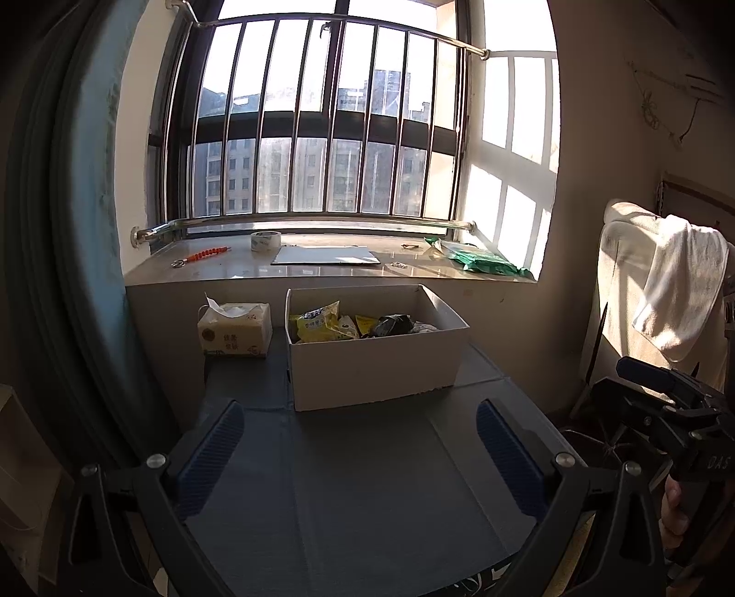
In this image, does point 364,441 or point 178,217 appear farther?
point 178,217

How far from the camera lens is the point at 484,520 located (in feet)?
0.809

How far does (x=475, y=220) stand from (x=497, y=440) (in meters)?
1.159

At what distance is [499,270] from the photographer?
31.00 inches

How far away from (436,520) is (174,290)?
65.7 cm

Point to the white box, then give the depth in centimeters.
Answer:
(375, 368), 40.1 centimeters

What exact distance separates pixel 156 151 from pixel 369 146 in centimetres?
77.8

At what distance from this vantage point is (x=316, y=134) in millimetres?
849

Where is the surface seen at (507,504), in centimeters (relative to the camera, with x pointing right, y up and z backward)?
(18.3, -23.5, -26.3)

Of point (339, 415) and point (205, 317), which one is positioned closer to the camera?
point (339, 415)

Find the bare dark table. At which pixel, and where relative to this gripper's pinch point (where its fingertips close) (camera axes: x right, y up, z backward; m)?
[368, 496], offset (0.007, -0.174, -0.153)

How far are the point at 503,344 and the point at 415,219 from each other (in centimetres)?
56.9

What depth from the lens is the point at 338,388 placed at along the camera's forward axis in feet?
1.314

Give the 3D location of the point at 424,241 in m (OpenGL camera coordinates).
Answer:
(0.259, 0.320, -1.133)

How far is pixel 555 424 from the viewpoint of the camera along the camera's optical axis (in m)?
1.123

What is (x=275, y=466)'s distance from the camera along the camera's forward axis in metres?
0.309

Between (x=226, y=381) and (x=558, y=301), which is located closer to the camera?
(x=226, y=381)

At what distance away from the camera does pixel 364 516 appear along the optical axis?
0.259 meters

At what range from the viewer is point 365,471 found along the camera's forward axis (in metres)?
0.317
